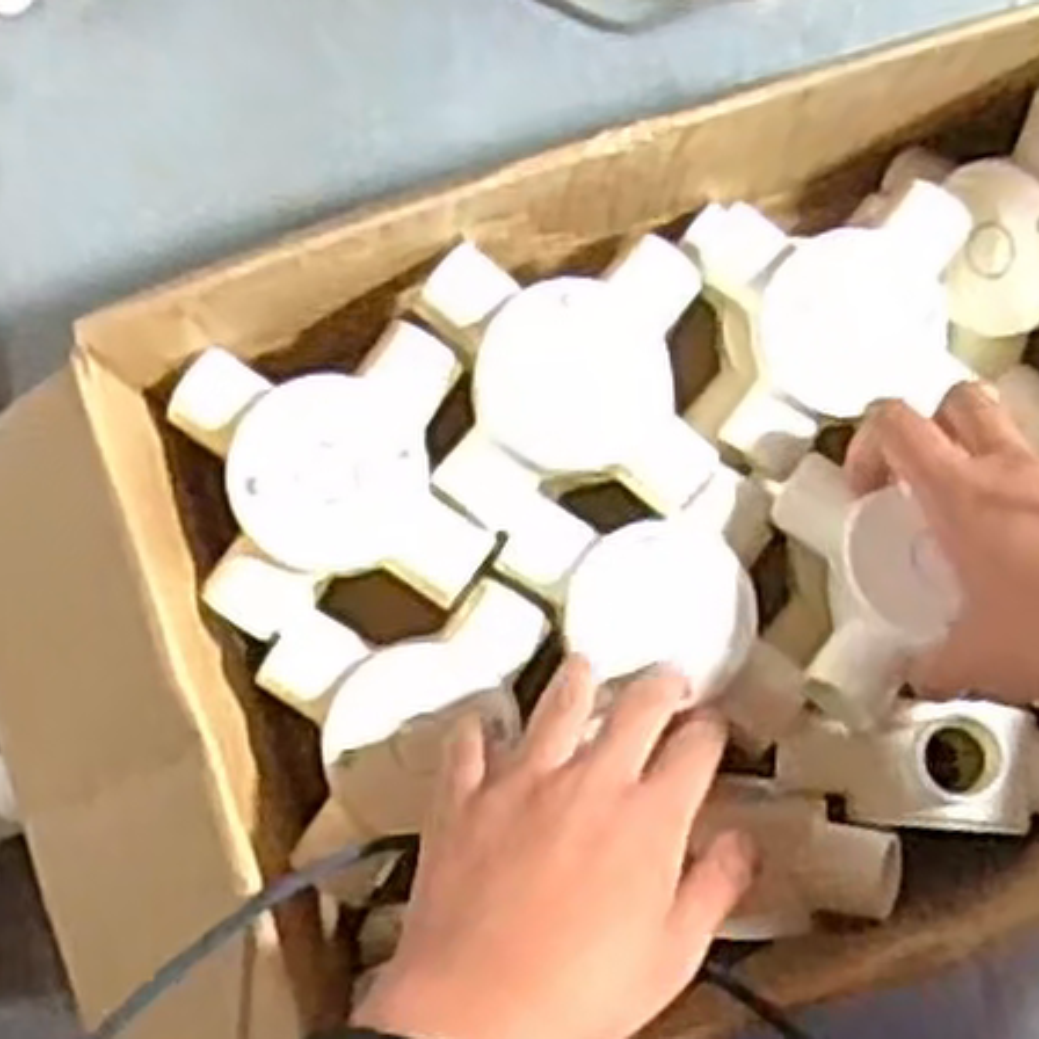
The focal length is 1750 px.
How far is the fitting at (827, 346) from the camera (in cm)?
62.2
